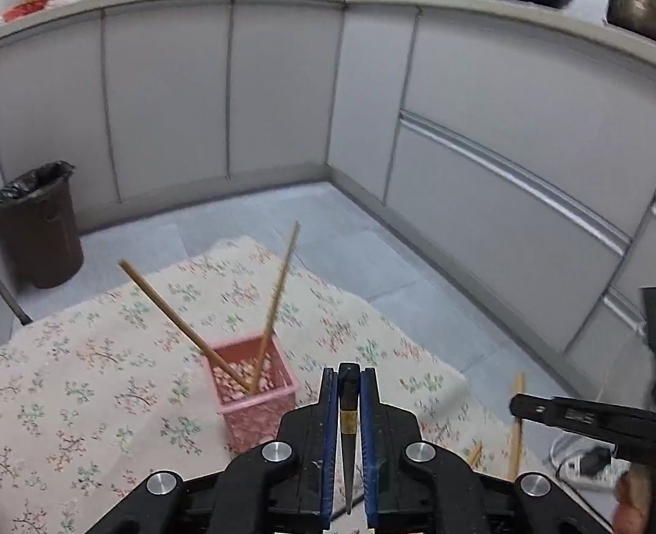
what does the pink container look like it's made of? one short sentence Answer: It looks like it's made of plastic.
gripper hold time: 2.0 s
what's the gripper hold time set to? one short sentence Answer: The gripper hold time is 2.0 s.
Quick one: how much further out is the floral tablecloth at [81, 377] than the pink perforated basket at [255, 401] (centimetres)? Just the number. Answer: 8.6
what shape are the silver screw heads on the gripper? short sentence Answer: The silver screw heads are round.
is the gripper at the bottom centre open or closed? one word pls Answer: Closed
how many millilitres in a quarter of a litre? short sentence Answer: A quarter of a litre is 250 millilitres.
